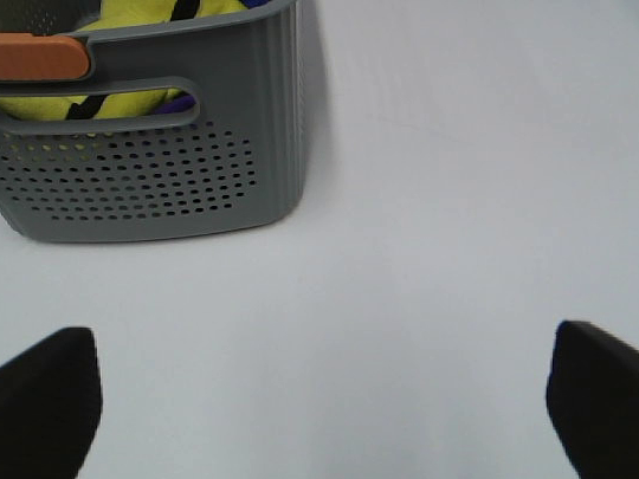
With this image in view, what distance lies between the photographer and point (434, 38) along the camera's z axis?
1.881ft

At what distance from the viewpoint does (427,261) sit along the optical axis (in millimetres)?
415

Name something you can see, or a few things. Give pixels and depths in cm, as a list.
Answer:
- orange-brown handle [12,58]: 28.3 cm

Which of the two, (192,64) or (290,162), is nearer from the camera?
(192,64)

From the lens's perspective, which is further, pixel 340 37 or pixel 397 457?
pixel 340 37

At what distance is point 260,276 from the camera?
41.3 centimetres

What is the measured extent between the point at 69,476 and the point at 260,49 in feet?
0.79

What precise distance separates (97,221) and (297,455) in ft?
0.68

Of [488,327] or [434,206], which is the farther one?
[434,206]

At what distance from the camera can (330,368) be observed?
1.219 feet

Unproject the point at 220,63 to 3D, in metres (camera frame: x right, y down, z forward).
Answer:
(-0.052, -0.093, 0.304)

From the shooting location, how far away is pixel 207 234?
43.3 cm

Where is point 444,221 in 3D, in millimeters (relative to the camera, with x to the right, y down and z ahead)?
(93, -13, 436)

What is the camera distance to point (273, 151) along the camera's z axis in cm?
37.3

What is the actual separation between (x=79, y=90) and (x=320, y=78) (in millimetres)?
280

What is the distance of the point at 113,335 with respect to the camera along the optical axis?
0.39 m

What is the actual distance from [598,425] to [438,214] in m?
0.34

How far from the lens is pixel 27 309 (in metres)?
0.40
